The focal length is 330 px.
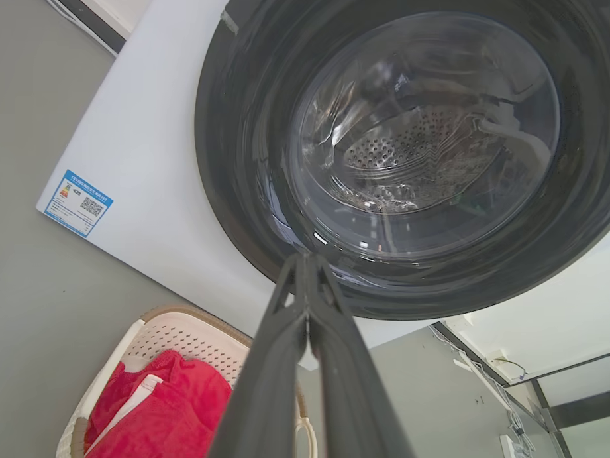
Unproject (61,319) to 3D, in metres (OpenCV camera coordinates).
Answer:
(-0.347, 0.129, 0.455)

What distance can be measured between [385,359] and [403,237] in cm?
66.2

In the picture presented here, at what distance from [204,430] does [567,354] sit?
5.343ft

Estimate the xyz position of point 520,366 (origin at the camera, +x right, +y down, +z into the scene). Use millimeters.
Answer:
(982, 627, 1440)

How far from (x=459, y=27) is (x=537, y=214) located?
0.789 feet

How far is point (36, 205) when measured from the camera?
47.6 centimetres

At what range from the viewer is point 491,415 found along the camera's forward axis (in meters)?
1.333

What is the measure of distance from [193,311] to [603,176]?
1.697 ft

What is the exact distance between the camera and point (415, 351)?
1148mm

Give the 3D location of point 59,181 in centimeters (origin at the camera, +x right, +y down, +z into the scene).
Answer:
(-34.0, -6.5, 43.6)

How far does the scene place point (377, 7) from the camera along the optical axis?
27.2 cm

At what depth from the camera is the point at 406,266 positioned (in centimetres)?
46.3

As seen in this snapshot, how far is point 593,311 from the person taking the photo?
1.180 metres

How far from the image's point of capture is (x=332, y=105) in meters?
0.360

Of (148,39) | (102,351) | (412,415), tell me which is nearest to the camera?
(148,39)

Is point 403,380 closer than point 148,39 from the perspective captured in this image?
No

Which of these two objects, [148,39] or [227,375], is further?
[227,375]

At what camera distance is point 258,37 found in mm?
277

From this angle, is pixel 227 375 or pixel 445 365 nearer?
pixel 227 375

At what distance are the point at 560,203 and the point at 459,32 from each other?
0.757 ft

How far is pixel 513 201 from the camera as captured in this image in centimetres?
39.1

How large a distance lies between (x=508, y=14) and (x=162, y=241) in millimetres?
506

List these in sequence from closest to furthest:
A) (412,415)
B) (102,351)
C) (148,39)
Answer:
(148,39), (102,351), (412,415)
